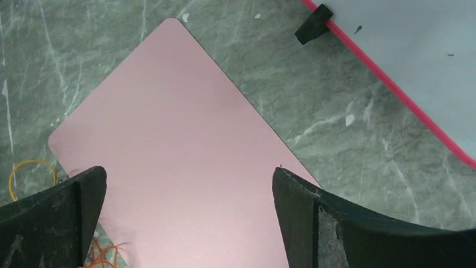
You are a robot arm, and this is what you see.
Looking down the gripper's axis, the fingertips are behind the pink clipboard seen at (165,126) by 5.1 inches.
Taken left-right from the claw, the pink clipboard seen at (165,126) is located 1.2 inches left.
